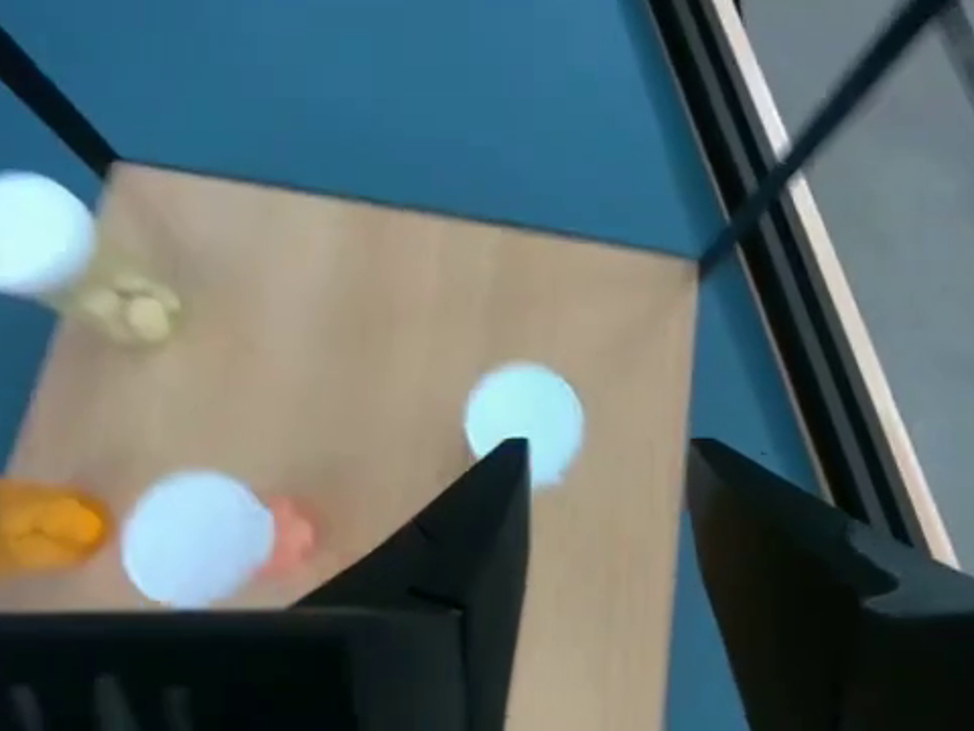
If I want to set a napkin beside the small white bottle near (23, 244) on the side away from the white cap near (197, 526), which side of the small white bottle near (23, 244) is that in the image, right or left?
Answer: left
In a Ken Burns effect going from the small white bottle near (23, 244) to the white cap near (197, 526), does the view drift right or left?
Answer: right
